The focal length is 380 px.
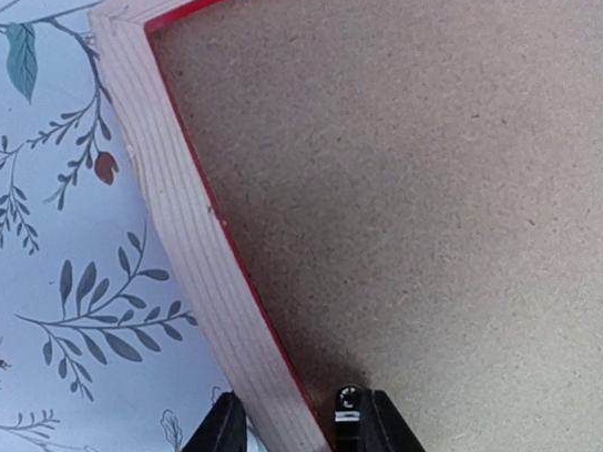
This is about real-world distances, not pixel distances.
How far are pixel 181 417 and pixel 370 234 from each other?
8.2 centimetres

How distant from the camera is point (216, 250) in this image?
0.094 metres

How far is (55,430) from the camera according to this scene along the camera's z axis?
0.105m

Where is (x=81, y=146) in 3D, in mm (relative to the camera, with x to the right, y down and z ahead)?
(-70, -25, 105)

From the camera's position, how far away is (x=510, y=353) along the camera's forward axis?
0.330 feet

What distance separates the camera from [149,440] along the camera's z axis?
10.6 centimetres

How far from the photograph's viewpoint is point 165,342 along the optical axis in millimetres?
106

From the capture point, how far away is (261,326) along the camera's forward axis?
0.093 meters

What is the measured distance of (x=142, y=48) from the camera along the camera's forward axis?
0.095 metres

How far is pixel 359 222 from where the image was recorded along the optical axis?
100 mm

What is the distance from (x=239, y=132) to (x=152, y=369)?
76 millimetres

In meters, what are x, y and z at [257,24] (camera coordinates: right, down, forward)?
(-0.013, -0.059, 0.100)

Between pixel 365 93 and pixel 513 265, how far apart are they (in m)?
0.067

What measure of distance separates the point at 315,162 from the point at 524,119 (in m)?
0.068

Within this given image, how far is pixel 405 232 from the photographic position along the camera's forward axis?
0.329 ft

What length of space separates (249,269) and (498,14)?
0.375ft

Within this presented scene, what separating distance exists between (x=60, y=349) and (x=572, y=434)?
0.608 feet

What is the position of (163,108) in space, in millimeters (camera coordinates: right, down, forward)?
(-38, -32, 95)
